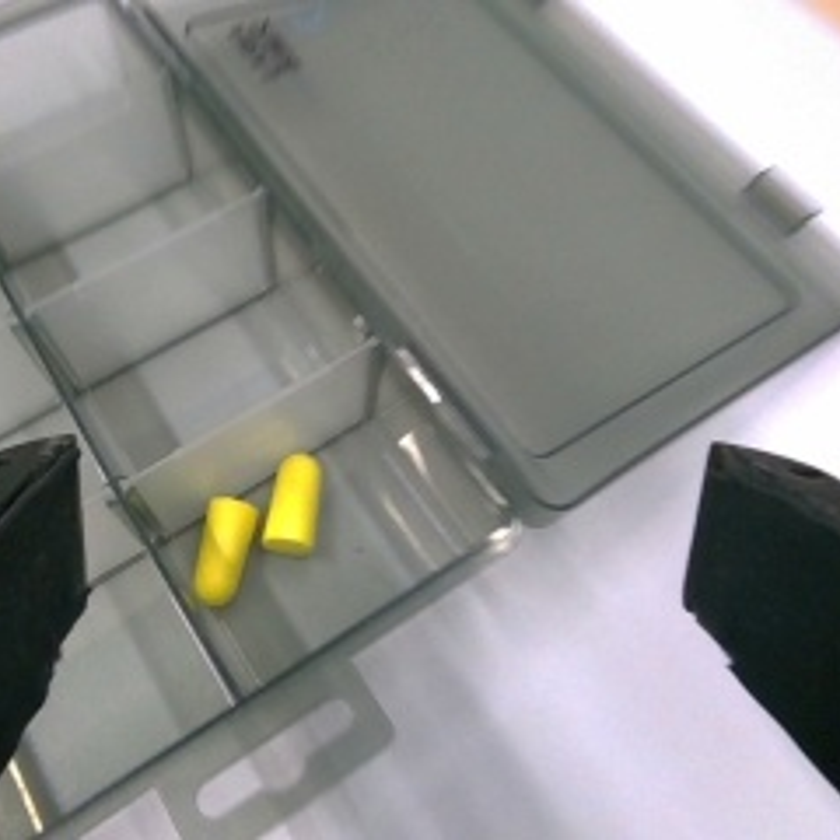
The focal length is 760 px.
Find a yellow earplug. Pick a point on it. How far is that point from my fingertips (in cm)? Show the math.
Where the fingertips would meet: pixel (370, 464), depth ≈ 11.2 cm
Yellow earplug: pixel (292, 516), depth ≈ 17.9 cm
Ahead = object depth − fingertip depth = 17.9 − 11.2 = 6.7 cm
Right of the fingertips ≈ -1.3 cm
Down from the fingertips ≈ 1.6 cm
Straight-line distance = √(ahead² + right² + down²) = √(6.7² + (-1.3)² + 1.6²) = 7.0 cm
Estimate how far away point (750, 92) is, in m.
0.255
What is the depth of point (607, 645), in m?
0.181
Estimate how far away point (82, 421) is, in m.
0.185
